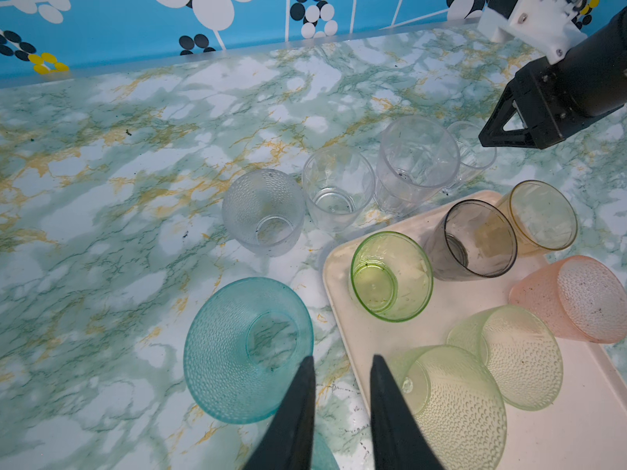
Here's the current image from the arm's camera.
Q: Quick one: depth of pixel column 270, row 188?
A) 285 mm
B) 159 mm
C) 509 mm
A: A
Q: Compute the depth of the marbled table at pixel column 71, row 243 in camera coordinates.
A) 154 mm
B) 635 mm
C) 76 mm
D) 313 mm
A: D
Q: Which lies at the greater depth: pixel column 373, row 156 or pixel column 387, row 53?
A) pixel column 373, row 156
B) pixel column 387, row 53
A: B
Q: Where along the depth axis is pixel column 119, row 181, counting from the camera?
A) 161 mm
B) 77 mm
C) 701 mm
D) 336 mm
A: D
